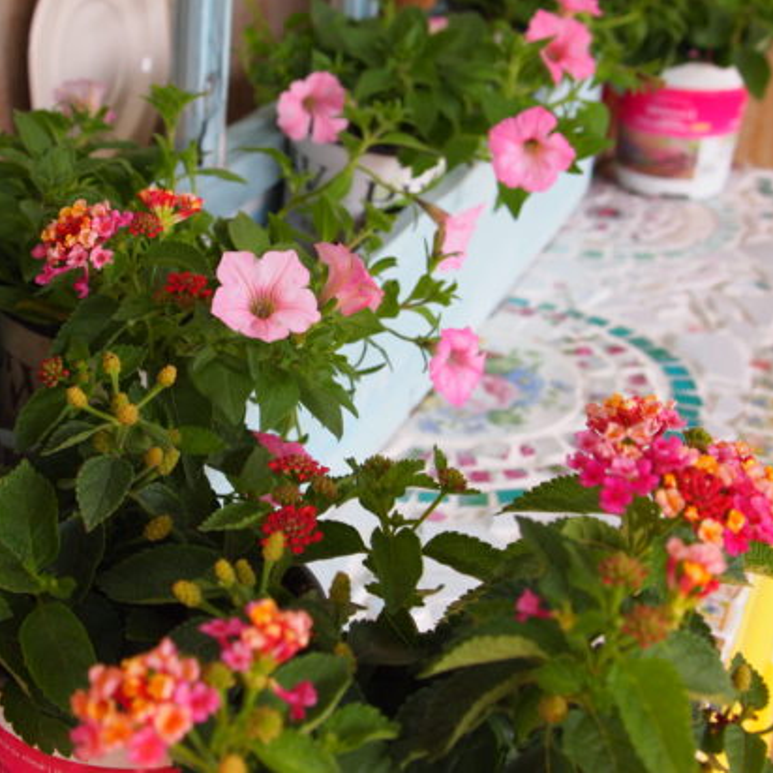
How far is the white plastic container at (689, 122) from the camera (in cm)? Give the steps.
Endpoints: (615, 112), (745, 112)
True size ≈ 17.1 cm
Size in the image = 745 − 615 = 130 px
Focal length ≈ 1300 px
Depth = focal length × true size ÷ size in the image = 1300 × 17.1 ÷ 130 = 171.0 cm
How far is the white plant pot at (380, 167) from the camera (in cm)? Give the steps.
Endpoints: (292, 147), (443, 174)
True size ≈ 13.7 cm
Size in the image = √((443 − 292)² + (174 − 147)²) = 153 px
Depth = focal length × true size ÷ size in the image = 1300 × 13.7 ÷ 153 = 116.4 cm
